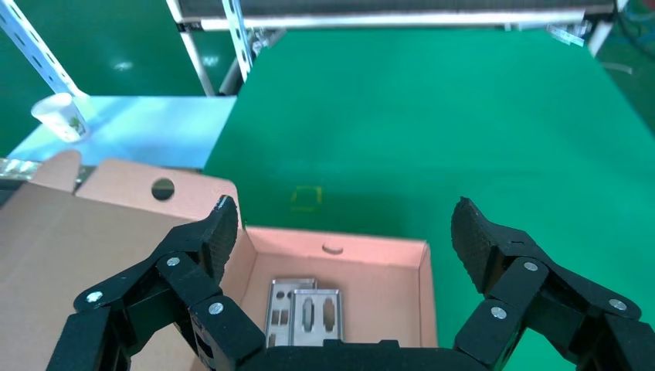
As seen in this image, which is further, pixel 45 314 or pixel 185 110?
pixel 185 110

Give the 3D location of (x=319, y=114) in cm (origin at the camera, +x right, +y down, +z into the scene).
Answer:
(-1.3, -11.1, 49.9)

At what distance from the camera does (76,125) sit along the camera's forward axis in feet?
2.23

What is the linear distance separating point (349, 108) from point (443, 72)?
6.97 inches

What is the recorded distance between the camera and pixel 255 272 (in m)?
0.34

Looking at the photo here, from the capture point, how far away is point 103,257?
29.4cm

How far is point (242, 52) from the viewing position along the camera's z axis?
2.173 ft

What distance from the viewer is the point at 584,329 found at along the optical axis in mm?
95

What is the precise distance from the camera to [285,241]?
325 mm

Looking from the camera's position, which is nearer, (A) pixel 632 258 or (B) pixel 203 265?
(B) pixel 203 265

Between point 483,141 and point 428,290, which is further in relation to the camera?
point 483,141

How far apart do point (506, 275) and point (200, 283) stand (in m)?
0.09

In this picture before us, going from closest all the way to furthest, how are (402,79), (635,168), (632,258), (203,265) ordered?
(203,265), (632,258), (635,168), (402,79)

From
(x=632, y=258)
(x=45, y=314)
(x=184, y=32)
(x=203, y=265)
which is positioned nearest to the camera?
(x=203, y=265)

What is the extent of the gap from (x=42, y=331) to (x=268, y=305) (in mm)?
176

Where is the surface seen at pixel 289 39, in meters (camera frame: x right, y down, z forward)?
(-0.076, -0.294, 0.654)

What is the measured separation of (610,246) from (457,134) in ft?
0.68

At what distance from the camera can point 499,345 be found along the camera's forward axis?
7.4 cm

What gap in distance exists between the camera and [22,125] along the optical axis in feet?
3.37

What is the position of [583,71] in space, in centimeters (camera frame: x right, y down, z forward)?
(40.3, -18.6, 52.5)

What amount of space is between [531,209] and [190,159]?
557 mm

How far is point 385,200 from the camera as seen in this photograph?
1.276 ft

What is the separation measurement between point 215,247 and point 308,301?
18.5 cm
